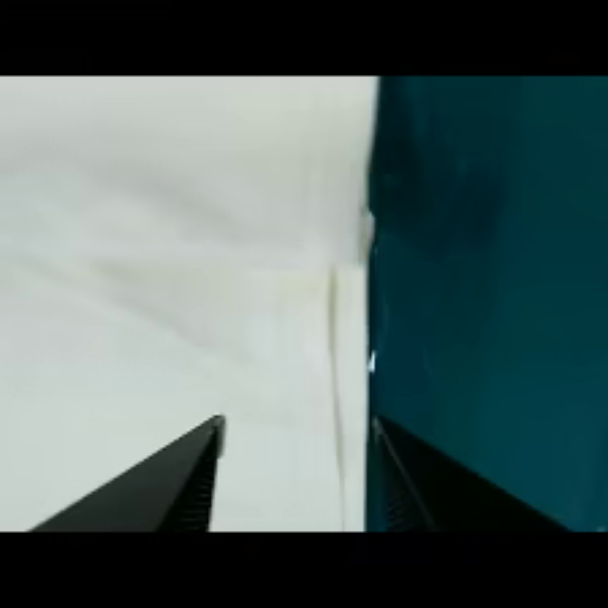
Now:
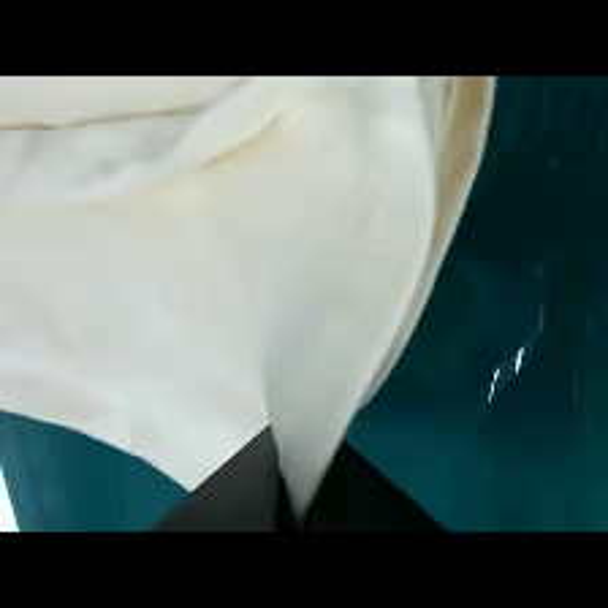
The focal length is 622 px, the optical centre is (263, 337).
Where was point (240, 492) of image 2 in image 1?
on the gripper
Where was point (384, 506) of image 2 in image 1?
on the gripper
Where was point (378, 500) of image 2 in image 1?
on the gripper
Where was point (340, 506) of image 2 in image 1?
on the gripper
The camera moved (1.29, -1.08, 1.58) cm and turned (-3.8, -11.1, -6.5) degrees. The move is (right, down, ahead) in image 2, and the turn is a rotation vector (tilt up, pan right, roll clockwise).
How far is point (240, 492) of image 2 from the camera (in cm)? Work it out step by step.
In image 1: it moves with the camera, so can't triangulate
Depth: about 11.8 cm
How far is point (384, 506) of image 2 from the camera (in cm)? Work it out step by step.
In image 1: it moves with the camera, so can't triangulate
Depth: about 11.2 cm
